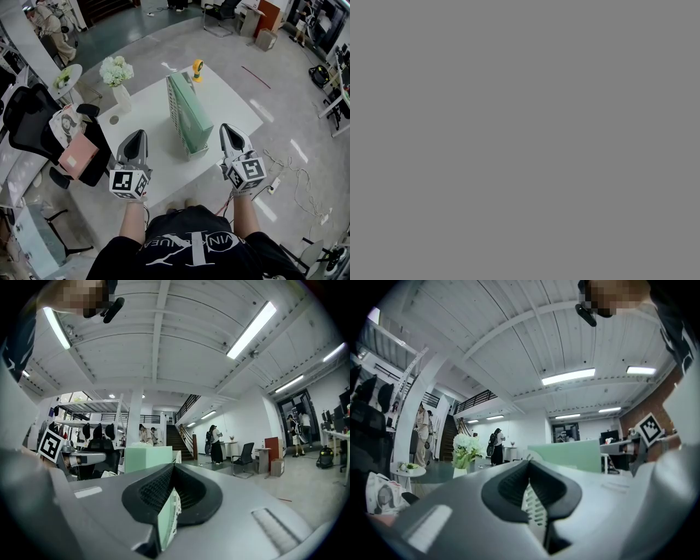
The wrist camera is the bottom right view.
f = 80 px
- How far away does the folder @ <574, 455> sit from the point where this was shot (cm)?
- Roughly 18.8 cm.
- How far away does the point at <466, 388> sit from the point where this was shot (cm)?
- Roughly 429.9 cm.
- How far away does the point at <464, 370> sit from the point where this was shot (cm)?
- Roughly 148.9 cm.
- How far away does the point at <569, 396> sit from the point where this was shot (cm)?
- Roughly 287.2 cm.
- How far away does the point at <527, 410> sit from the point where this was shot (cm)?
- Roughly 391.6 cm.
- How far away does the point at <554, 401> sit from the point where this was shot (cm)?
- Roughly 315.4 cm.
